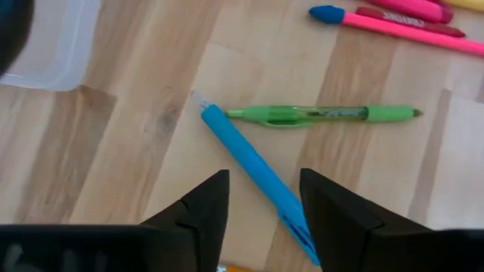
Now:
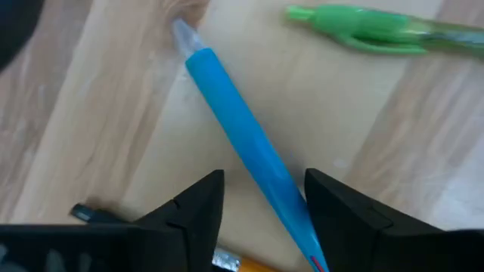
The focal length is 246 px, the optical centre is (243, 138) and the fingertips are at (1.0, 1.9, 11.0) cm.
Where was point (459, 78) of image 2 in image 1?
[339, 134]
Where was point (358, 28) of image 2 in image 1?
[269, 116]
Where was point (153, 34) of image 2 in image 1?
[150, 128]
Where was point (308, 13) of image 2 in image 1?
[240, 112]
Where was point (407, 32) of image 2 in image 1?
[298, 115]
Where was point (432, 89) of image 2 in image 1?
[325, 142]
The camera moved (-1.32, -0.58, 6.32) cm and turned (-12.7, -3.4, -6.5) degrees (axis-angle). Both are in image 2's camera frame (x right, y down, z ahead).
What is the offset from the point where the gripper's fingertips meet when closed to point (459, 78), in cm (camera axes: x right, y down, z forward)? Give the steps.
Match in image 1: (339, 134)
Lens distortion: small
Without the rotation = (339, 134) rotated by (12.7, 3.4, 6.5) degrees = (362, 90)
Disparity in x = 362 - 459 = -97 px
Pixels from centre = 362 - 243 = 119 px
Depth = (focal length * move right - pixels from centre * move ahead) / disparity = (246 * (-1.32) - 119 * 6.32) / (-97) = (-324.72 - 752.08) / (-97) = -1076.8 / (-97) = 11.1 cm
Right of the camera: about 9.9 cm
Down from the camera: about -2.8 cm
Offset = (right, down, depth) - fingertips = (9.9, -2.8, 11.1) - (1.0, 1.9, 11.0) = (8.9, -4.7, 0.1) cm
Between the fingers? no
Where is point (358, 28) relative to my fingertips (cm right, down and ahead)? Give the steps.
Match in image 1: (269, 116)
Lens distortion: small
Without the rotation = (269, 116) rotated by (12.7, 3.4, 6.5) degrees = (291, 63)
Disparity in x = 291 - 358 = -67 px
Pixels from centre = 291 - 243 = 48 px
Depth = (focal length * move right - pixels from centre * move ahead) / disparity = (246 * (-1.32) - 48 * 6.32) / (-67) = (-324.72 - 303.36) / (-67) = -628.08 / (-67) = 9.4 cm
Right of the camera = (x - centre x) * depth / focal length = (358 - 243) * 9.4 / 246 = 4.4 cm
Down from the camera = (y - centre y) * depth / focal length = (28 - 138) * 9.4 / 246 = -4.2 cm
Offset = (right, down, depth) - fingertips = (4.4, -4.2, 9.4) - (1.0, 1.9, 11.0) = (3.4, -6.1, -1.6) cm
Between the fingers? no
